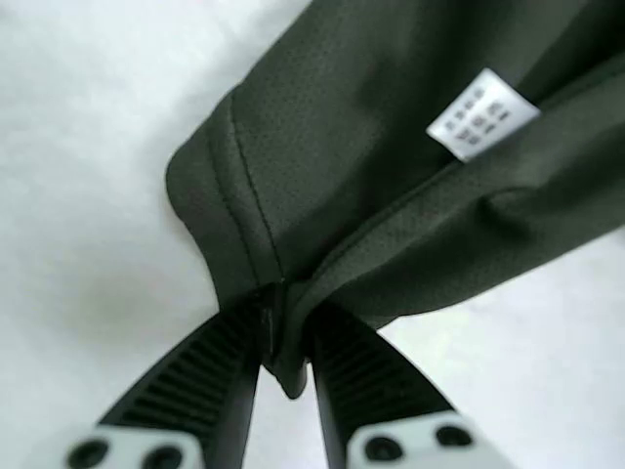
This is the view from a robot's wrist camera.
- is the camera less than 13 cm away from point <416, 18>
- Yes
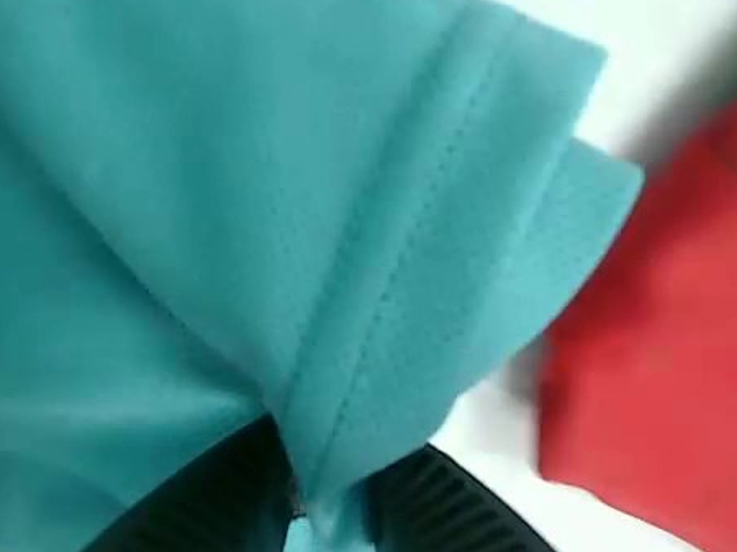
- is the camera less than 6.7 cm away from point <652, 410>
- No
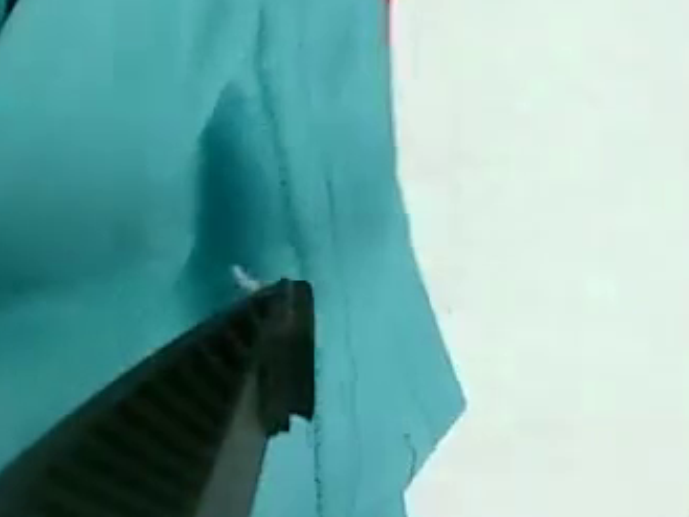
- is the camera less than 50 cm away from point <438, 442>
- Yes
